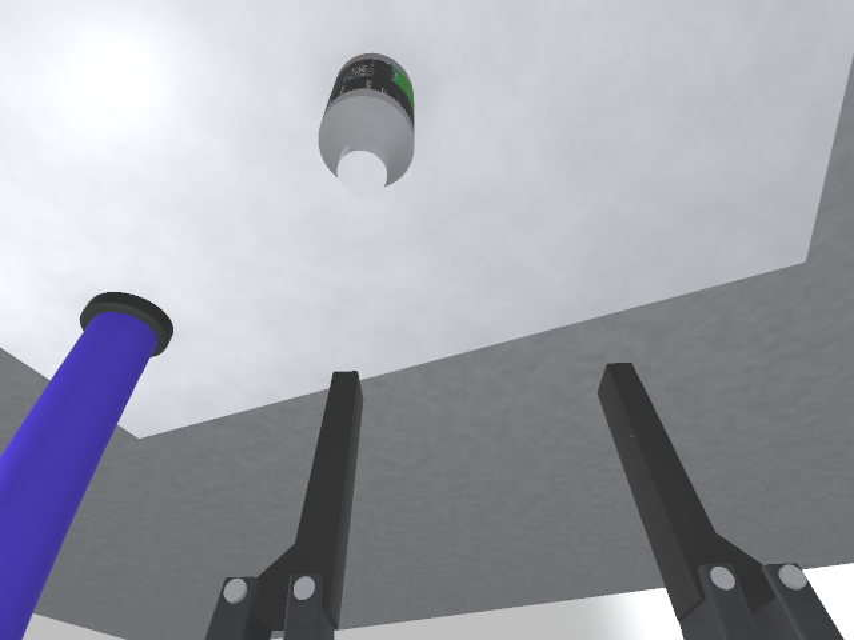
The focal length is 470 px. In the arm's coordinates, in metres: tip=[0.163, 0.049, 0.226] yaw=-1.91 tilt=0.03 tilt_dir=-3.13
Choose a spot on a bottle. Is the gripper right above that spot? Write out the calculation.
Bottle: at (368, 124)
Going straight down, the gripper lands at: (440, 79)
Gap right in the picture ≈ -0.049 m
Gap up in the picture ≈ 0.008 m, after correcting for the viewing angle (in raw pixels, the point is below the landing spot)
Picture right, in the arm's axes = (cos(yaw), sin(yaw)) = (cos(-1.91), sin(-1.91)) = (-0.333, -0.943)
Picture up, in the arm's axes = (-sin(yaw), cos(yaw)) = (0.943, -0.333)
Move = gap right * picture right + gap up * picture up = -0.049 * (-0.333, -0.943) + 0.008 * (0.943, -0.333) = (0.024, 0.044) m
Target = tip + move = (0.163, 0.049) + (0.024, 0.044) = (0.187, 0.093) m
Distance to move = sqrt(0.024^2 + 0.044^2) = 0.050 m
Lined up (within 0.02 m)? 0.050 >= 0.02, so no
